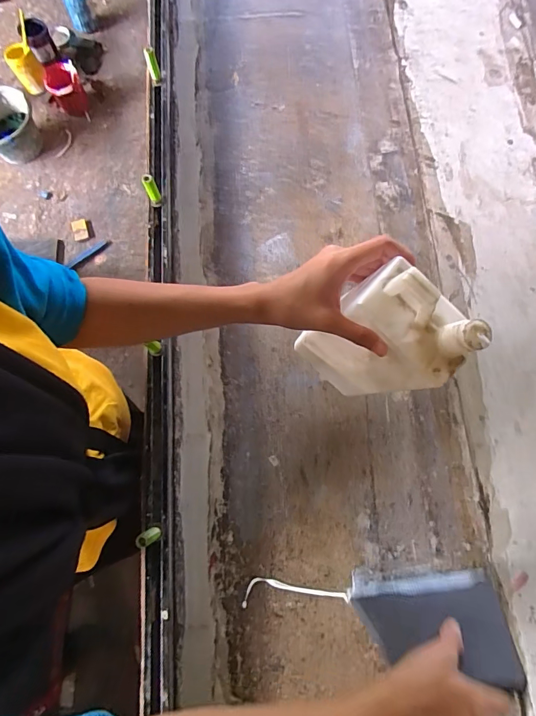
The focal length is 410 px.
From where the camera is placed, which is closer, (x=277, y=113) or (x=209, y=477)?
(x=209, y=477)

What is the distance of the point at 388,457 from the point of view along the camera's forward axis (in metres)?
0.501

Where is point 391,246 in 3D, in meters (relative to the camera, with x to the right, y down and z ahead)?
(0.096, -0.087, 0.319)

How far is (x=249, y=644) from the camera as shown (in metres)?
0.450

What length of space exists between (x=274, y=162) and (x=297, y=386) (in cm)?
34.4

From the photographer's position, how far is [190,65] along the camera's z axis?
676 millimetres

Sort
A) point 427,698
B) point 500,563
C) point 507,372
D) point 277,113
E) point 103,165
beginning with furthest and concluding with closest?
1. point 103,165
2. point 277,113
3. point 507,372
4. point 500,563
5. point 427,698

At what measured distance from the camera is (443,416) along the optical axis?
510mm

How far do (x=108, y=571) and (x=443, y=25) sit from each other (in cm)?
153.7

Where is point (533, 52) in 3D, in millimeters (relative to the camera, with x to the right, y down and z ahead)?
(431, -495, 665)

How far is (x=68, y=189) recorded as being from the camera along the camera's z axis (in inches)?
60.70

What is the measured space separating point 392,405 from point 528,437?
170mm

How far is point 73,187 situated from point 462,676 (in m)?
1.755

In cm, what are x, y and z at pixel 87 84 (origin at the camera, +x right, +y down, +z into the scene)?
(-73.0, -110.4, 165.5)

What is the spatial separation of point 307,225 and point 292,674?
55.1 centimetres

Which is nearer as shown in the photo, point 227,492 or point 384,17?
point 227,492

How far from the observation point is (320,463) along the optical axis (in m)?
0.499

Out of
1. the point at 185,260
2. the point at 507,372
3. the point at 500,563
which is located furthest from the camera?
the point at 185,260

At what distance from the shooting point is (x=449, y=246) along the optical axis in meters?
0.573

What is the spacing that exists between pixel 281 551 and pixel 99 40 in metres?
2.087

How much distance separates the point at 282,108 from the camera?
63.9 centimetres

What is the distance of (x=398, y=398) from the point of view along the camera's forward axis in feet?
1.691
